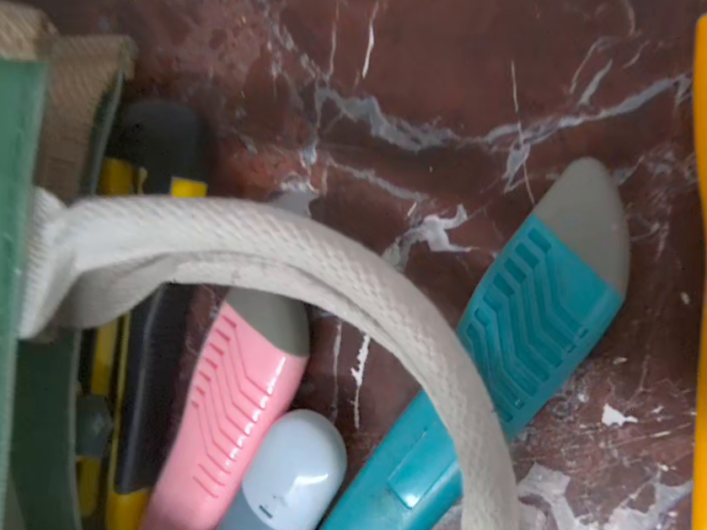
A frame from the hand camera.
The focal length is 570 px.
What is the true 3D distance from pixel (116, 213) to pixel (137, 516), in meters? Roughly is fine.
~0.11 meters
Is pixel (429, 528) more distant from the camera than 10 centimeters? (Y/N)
Y
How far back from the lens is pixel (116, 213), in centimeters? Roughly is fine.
Pixel (116, 213) sits about 16 centimeters away.
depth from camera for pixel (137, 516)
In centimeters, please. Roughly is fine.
I'd estimate 22 centimeters.
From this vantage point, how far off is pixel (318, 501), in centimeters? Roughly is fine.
That's 18 centimeters.
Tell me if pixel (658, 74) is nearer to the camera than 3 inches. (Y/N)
N
